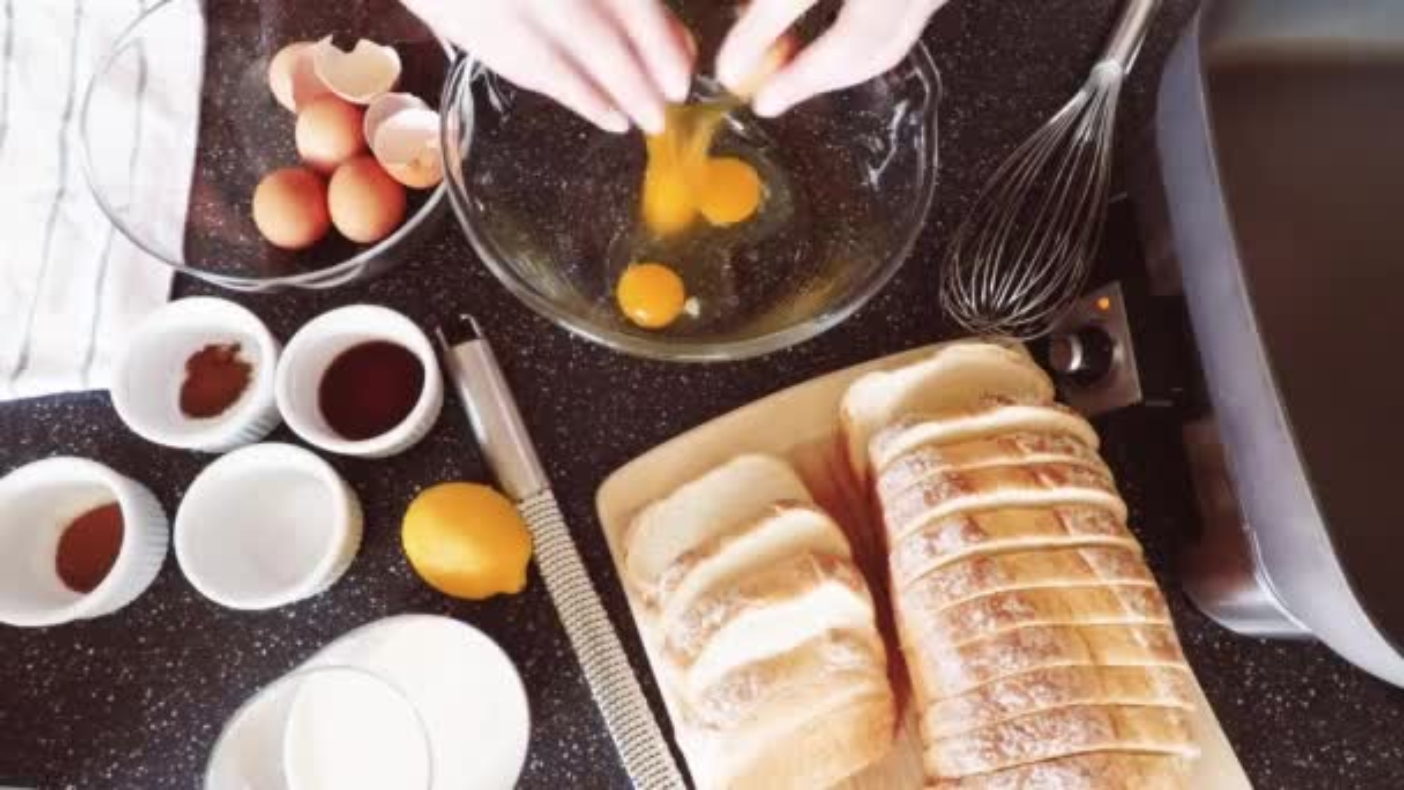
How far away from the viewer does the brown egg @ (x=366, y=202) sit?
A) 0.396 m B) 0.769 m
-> B
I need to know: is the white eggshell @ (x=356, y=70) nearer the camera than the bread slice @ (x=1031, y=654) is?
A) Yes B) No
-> B
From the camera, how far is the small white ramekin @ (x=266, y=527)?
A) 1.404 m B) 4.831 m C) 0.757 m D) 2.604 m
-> C
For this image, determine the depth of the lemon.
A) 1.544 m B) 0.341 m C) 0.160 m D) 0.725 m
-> D
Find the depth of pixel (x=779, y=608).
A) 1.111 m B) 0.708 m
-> B
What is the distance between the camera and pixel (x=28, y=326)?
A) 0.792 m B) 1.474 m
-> A
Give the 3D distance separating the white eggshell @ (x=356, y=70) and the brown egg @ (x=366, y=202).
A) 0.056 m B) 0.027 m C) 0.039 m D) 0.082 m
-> D
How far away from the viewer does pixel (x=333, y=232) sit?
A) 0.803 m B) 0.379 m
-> A
